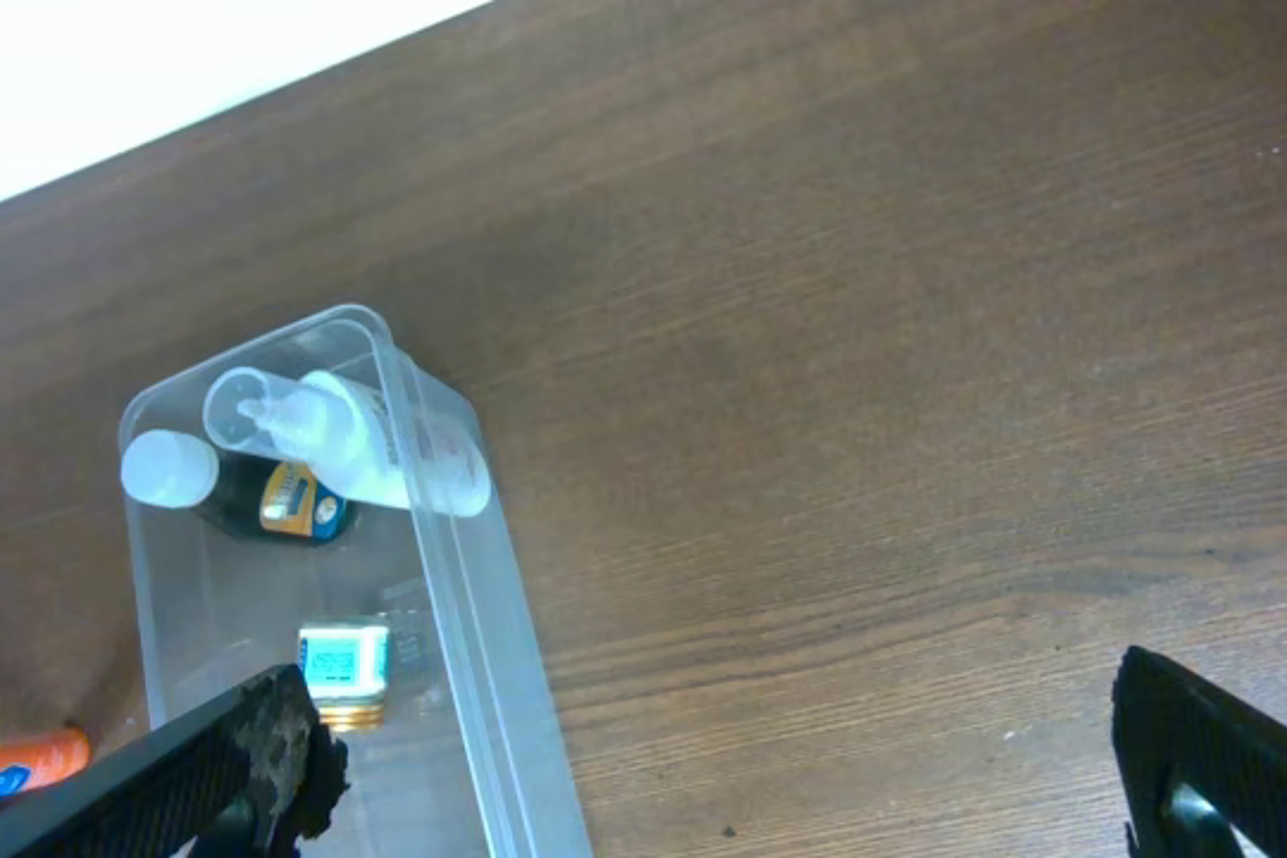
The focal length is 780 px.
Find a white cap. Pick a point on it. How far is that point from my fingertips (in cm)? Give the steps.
Where the fingertips would meet: pixel (680, 710), depth ≈ 9.5 cm
White cap: pixel (168, 461), depth ≈ 30.9 cm
Forward = object depth - fingertip depth = 30.9 - 9.5 = 21.4 cm
Right of the fingertips ≈ -20.7 cm
Down from the fingertips ≈ -2.1 cm
Distance = sqrt(forward^2 + right^2 + down^2) = sqrt(21.4^2 + (-20.7)^2 + (-2.1)^2) = 29.8 cm
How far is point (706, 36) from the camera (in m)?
0.434
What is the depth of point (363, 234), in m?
0.455
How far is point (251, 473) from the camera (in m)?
0.341
